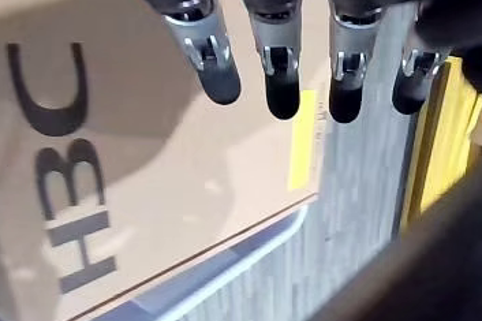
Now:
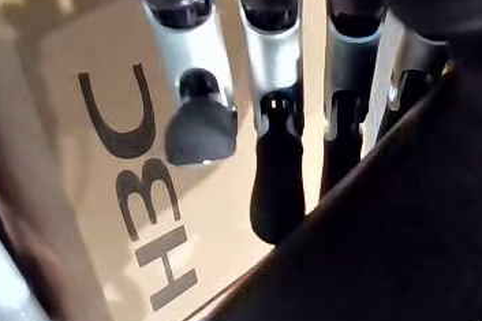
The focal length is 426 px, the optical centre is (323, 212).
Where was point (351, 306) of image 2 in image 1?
moved
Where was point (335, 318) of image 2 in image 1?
moved
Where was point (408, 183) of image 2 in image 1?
moved
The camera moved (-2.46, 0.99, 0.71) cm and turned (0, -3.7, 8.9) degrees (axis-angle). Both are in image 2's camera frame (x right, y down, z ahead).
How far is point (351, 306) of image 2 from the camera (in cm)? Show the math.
Match in image 1: it moved, so can't triangulate
Depth ≈ 8.1 cm
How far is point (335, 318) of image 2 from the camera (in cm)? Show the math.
Match in image 1: it moved, so can't triangulate
Depth ≈ 8.0 cm
